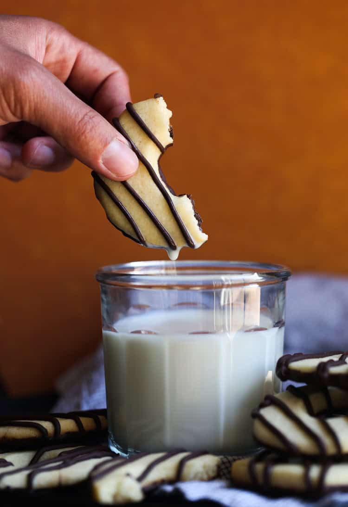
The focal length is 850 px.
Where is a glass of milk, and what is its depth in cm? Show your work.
Pixel: (189, 351)
Endpoints: (145, 451), (228, 262)
Size in pixels = √((228 - 145)² + (451 - 262)²) = 206 px
Physical size ≈ 8.8 cm
Depth = focal length · physical size / size in pixels = 850 · 8.8 / 206 = 36.3 cm
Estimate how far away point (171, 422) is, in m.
0.358
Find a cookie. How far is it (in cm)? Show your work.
Pixel: (150, 185)
Endpoints: (134, 105), (170, 258)
Size in pixels = √((170 - 134)² + (258 - 105)²) = 157 px
Physical size ≈ 7.3 cm
Depth = focal length · physical size / size in pixels = 850 · 7.3 / 157 = 39.5 cm
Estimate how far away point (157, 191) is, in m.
0.386
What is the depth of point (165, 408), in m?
0.358
